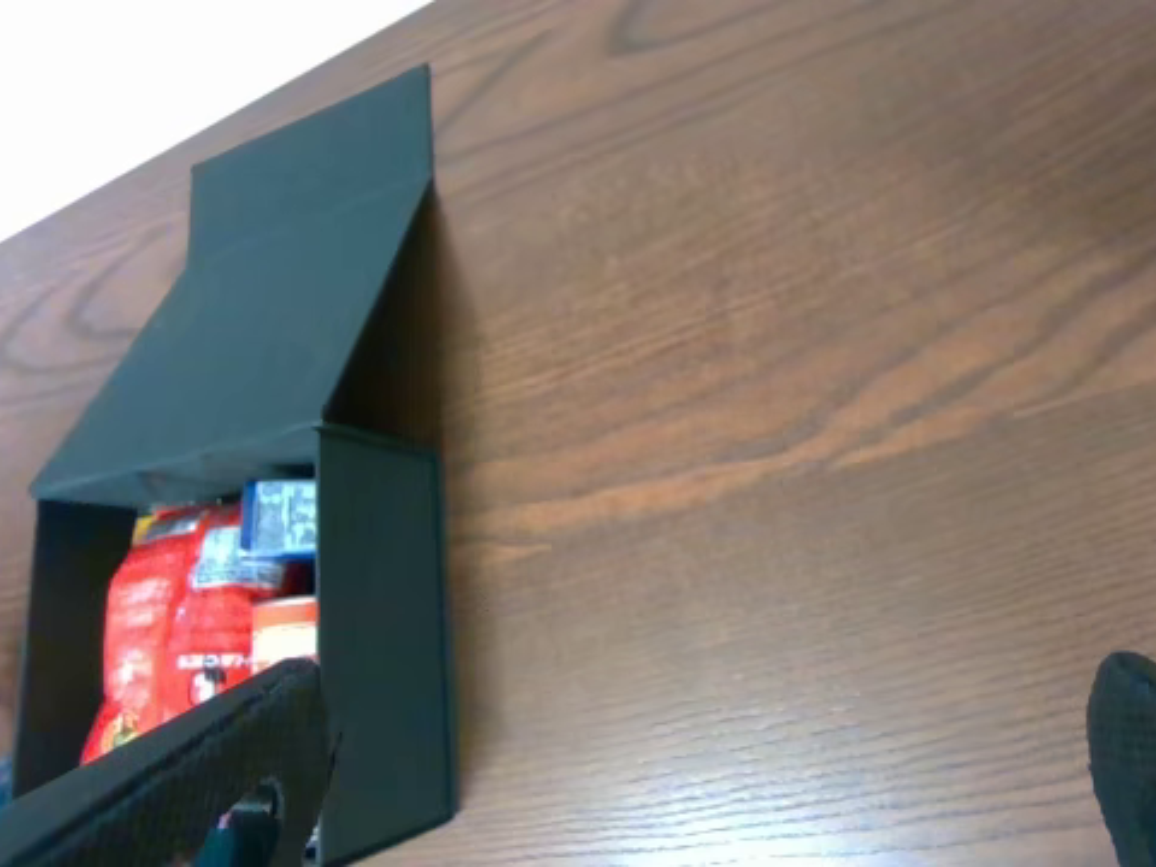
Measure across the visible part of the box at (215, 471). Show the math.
Physical span ~ 21.1 cm
Edges: (37, 478), (437, 463)
Apparent span = sqrt((437 - 37)**2 + (478 - 463)**2) = 400 px
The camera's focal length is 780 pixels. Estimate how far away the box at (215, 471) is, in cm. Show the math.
Depth = focal length * physical span / apparent span = 780 * 21.1 / 400 = 41.1 cm
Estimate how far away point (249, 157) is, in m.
0.516
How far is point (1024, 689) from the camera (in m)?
0.292
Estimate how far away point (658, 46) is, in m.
0.412
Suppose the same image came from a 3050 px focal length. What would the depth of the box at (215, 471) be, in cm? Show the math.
Depth = focal length * physical span / apparent span = 3050 * 21.1 / 400 = 160.9 cm
